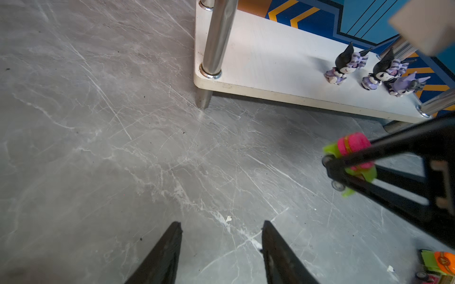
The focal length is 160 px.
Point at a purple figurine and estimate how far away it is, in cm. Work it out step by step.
Position in the image: (349, 61)
Edges: (339, 55), (355, 70)
Span in the image = sqrt((355 - 339)**2 + (70 - 55)**2) = 22 px
Physical span ~ 3.5 cm
Distance from the camera = focal length * physical span / span in the image = 160 * 3.5 / 22 = 25.5 cm
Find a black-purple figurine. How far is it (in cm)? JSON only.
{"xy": [389, 69], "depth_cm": 27.0}
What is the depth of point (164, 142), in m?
0.220
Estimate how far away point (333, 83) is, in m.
0.287
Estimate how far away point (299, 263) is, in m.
0.065
